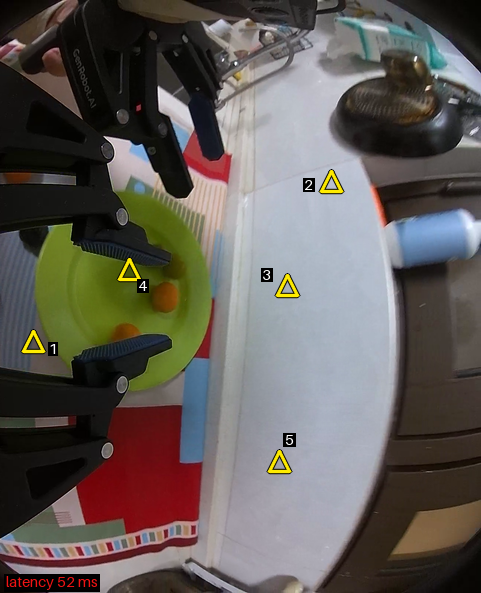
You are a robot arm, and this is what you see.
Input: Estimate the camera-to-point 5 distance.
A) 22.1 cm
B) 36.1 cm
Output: A
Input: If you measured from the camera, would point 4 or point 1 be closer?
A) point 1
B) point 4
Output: A
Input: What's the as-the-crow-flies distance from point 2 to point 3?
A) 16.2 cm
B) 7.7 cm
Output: A
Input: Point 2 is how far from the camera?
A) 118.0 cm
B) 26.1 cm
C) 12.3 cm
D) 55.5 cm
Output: B
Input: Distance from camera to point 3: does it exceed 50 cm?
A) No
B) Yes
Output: A
